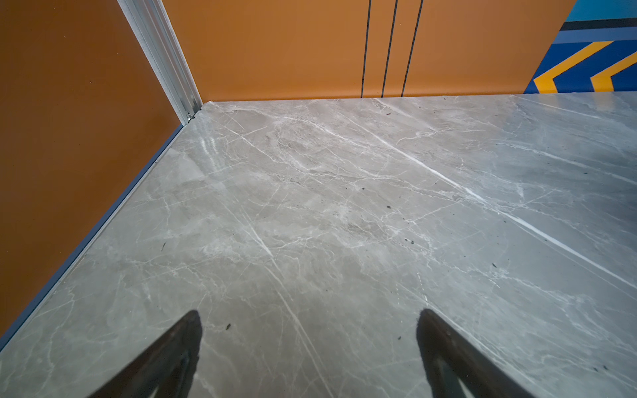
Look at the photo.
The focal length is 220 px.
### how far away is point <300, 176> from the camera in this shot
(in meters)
0.27 meters

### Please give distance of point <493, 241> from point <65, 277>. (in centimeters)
39 centimeters

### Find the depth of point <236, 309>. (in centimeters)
18 centimeters

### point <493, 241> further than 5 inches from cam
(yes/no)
yes

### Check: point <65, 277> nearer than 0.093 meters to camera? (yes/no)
no

